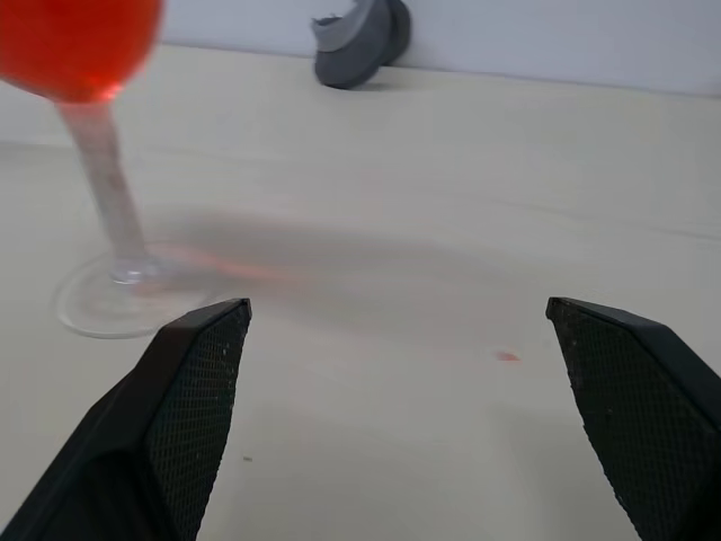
**Question:** Estimate the true distance between the surface at (647, 346) and the surface at (703, 382). Report lengths in millimetres. Format: JSON
**Answer:** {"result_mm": 9}

**Question:** If I drew a straight line from the surface at (669, 477) to the surface at (669, 384), how long would it be (millimetres)? Format: JSON
**Answer:** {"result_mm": 13}

**Question:** Where along the depth axis is the surface at (140, 392), counting from the camera (millimetres)? Format: JSON
**Answer:** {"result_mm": 62}

**Question:** what is distance of the surface at (669, 384) to the camera
Report lengths in millimetres. Format: JSON
**Answer:** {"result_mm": 65}

